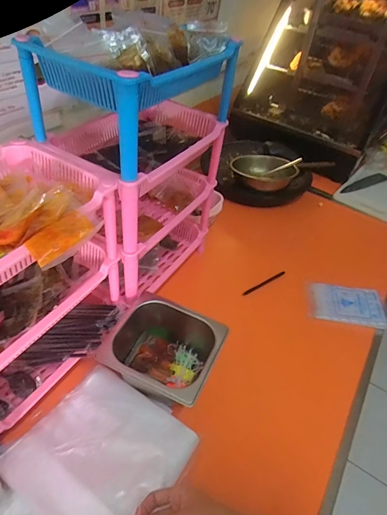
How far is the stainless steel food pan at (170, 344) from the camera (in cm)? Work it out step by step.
Edge pixels: (114, 326), (210, 370)
Physical size ≈ 18.4 cm
Size in pixels = √((210 − 114)² + (370 − 326)²) = 106 px
Focal length ≈ 360 px
Depth = focal length × physical size ÷ size in pixels = 360 × 18.4 ÷ 106 = 62.5 cm
